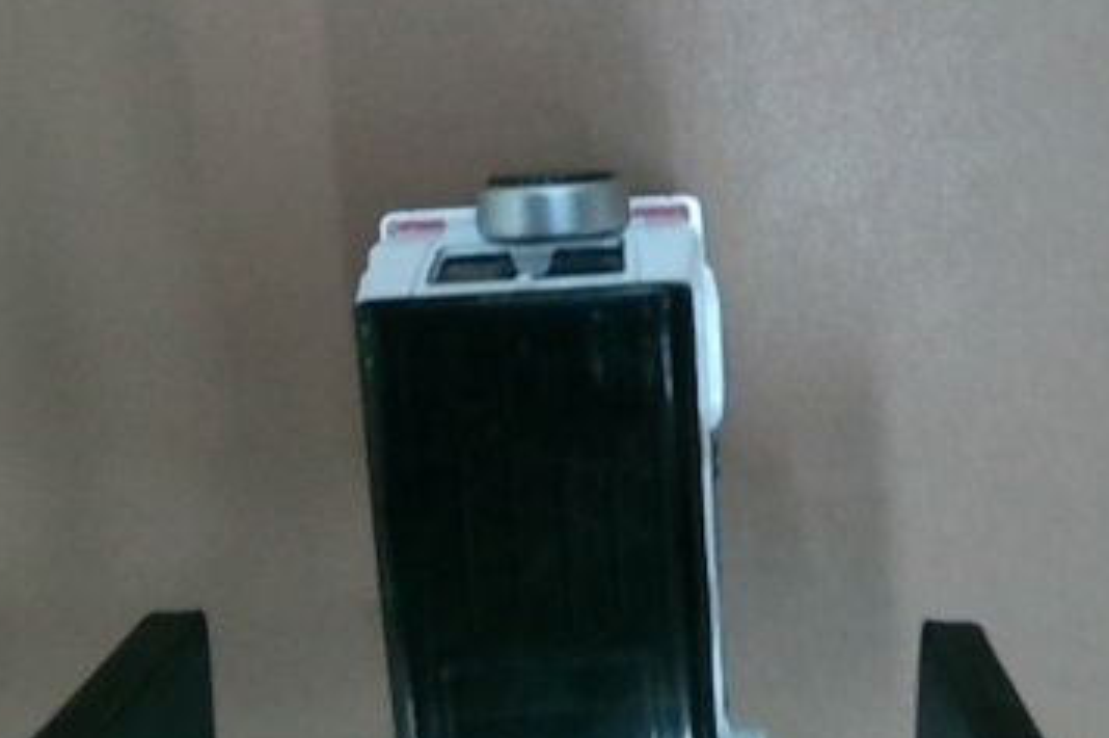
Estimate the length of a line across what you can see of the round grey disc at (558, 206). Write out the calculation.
Physical span ≈ 1.9 cm
Endpoints: (477, 211), (626, 203)
Span in the image = √((626 − 477)² + (211 − 203)²) = 149 px
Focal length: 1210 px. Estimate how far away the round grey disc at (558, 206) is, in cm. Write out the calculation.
Distance = focal length × physical span / span in the image = 1210 × 1.9 / 149 = 15.4 cm
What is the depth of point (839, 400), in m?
0.203
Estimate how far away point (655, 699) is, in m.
0.148
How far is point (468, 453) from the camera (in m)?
0.144
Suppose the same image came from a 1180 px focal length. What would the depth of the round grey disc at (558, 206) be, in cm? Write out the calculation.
Distance = focal length × physical span / span in the image = 1180 × 1.9 / 149 = 15.0 cm
